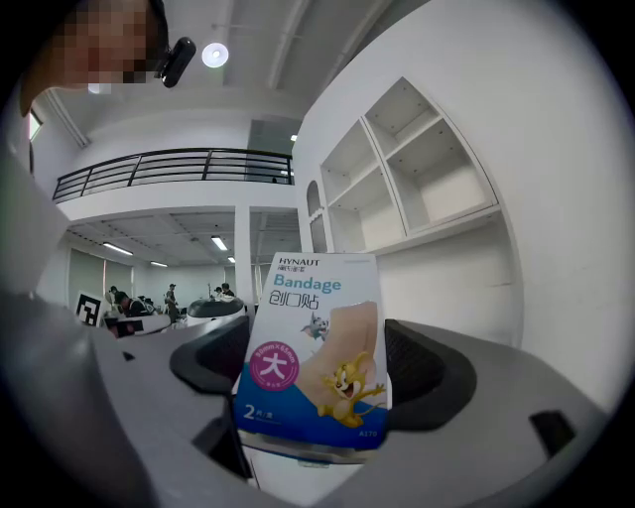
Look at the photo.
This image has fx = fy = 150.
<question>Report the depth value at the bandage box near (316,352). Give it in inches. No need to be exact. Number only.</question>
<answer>3</answer>
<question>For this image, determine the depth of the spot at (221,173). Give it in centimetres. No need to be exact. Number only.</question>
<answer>223</answer>
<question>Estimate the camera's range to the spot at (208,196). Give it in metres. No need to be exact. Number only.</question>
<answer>1.90</answer>
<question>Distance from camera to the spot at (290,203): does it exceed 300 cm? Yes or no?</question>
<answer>no</answer>
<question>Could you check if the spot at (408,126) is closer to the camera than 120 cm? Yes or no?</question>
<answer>yes</answer>
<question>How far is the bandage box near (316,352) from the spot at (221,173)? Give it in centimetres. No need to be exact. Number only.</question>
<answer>306</answer>
